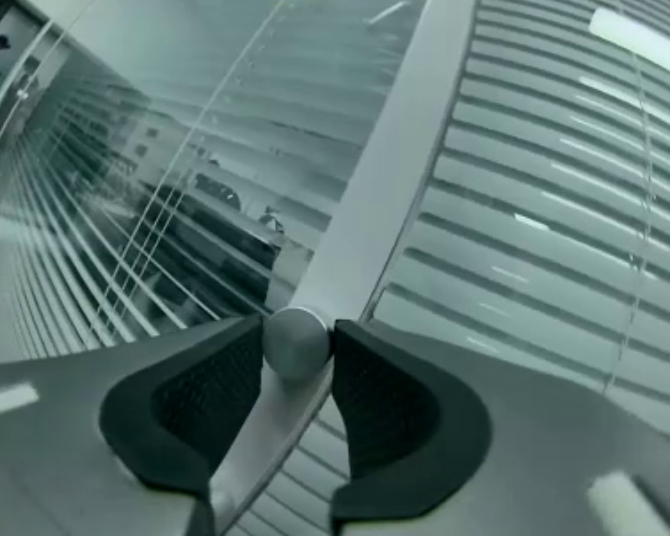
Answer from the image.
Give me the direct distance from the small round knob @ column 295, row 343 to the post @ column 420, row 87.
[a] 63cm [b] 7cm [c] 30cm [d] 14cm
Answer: [d] 14cm
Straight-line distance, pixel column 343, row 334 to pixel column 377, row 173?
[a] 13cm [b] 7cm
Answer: [b] 7cm
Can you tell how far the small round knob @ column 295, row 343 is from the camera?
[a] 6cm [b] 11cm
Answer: [b] 11cm
